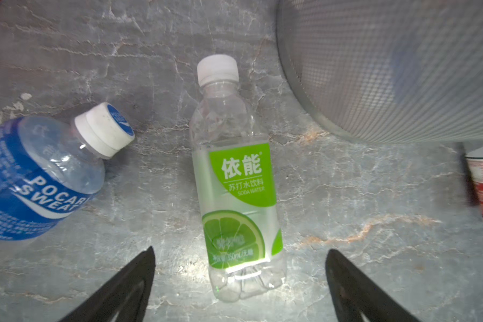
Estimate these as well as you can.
The blue-labelled bottle seen at [39, 169] — how much sideways and how much up or down to line up?
(A) right by 10.9cm, down by 3.8cm
(B) left by 10.9cm, up by 3.8cm
(C) right by 10.9cm, up by 3.8cm
(D) left by 10.9cm, down by 3.8cm
B

The lime-labelled bottle seen at [229, 137] — how much sideways and how much up or down to line up?
(A) left by 0.3cm, up by 4.6cm
(B) left by 0.3cm, down by 4.6cm
A

What is the distance between the camera and the blue-labelled bottle seen at [39, 169]?
(A) 2.3cm
(B) 10.1cm
(C) 6.2cm
(D) 3.8cm
B

How far forward must the end effector still travel before its fingertips draw even with the lime-labelled bottle seen at [229, 137]?
(A) 13.1cm
(B) 8.2cm
(C) 3.2cm
(D) 5.2cm
D

